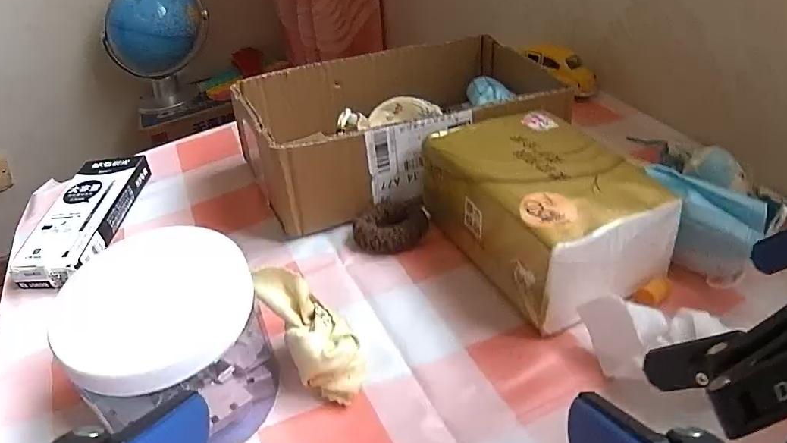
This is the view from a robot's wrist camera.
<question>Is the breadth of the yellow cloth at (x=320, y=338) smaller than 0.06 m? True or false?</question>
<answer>True</answer>
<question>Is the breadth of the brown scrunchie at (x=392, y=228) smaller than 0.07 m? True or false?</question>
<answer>True</answer>
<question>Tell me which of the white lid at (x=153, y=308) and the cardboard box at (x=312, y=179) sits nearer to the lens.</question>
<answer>The white lid is nearer the lens.</answer>
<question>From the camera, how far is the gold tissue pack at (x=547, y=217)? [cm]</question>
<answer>Somewhere near 26.8 cm.</answer>
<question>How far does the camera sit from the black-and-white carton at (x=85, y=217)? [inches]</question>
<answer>15.3 in from the camera.</answer>
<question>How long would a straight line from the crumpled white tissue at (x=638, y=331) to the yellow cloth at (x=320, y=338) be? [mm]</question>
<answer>About 151 mm.</answer>
